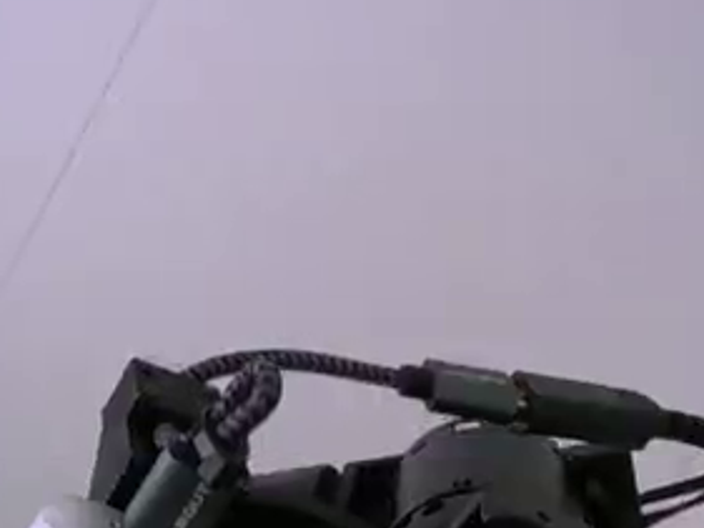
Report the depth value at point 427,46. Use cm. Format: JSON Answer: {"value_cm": 83.9}
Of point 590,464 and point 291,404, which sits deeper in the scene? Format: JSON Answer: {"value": "point 291,404"}
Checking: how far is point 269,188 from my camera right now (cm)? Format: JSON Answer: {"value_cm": 83.7}
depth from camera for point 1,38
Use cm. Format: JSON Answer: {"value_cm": 80.8}
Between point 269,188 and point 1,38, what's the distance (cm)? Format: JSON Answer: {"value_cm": 24.8}
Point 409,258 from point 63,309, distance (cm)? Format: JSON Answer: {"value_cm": 29.9}
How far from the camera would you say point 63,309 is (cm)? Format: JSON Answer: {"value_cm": 83.1}
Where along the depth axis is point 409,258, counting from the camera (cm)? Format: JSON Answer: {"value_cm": 85.2}
